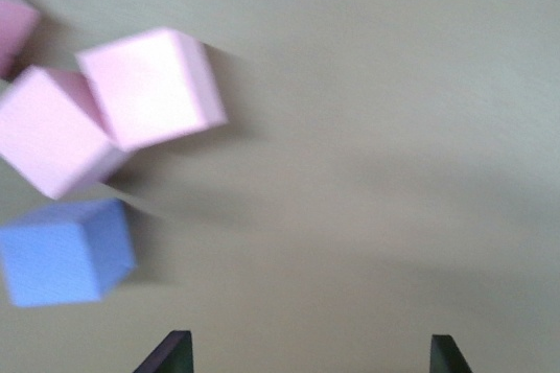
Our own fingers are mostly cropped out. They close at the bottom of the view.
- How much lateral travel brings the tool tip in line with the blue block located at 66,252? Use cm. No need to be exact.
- The lateral move that lines the hand up with the blue block located at 66,252 is 17 cm to the left.
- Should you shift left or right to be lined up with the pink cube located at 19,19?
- To grasp the pink cube located at 19,19, the jaws have to slide left.
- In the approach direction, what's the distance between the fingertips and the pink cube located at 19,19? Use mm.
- Along where the gripper points, the separation between its tips and the pink cube located at 19,19 is 132 mm.
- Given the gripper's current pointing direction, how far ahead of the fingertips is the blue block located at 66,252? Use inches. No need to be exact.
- Along where the gripper points, the separation between its tips and the blue block located at 66,252 is 4 in.
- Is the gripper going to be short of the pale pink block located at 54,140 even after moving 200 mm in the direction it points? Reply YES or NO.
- NO.
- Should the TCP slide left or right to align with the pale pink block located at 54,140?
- To center on the pale pink block located at 54,140, the arm must translate left.
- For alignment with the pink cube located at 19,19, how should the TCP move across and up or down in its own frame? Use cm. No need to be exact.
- To line the gripper up with the pink cube located at 19,19 in its own frame, it should move 21 cm to the left and 18 cm up.
